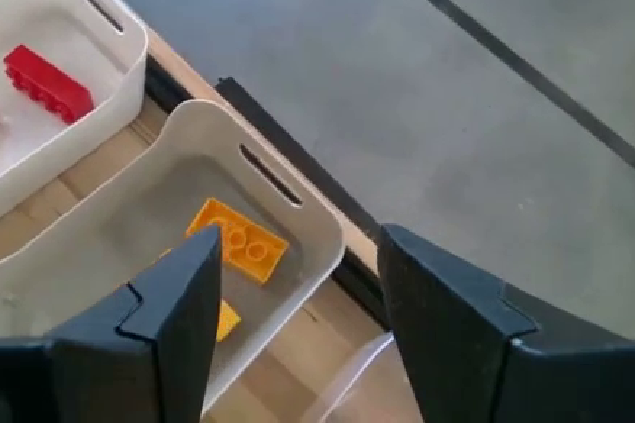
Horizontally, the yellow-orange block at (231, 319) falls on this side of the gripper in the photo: left
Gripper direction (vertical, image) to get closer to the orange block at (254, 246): down.
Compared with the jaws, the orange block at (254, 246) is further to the left in the image.
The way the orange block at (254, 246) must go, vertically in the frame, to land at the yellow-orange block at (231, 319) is down.
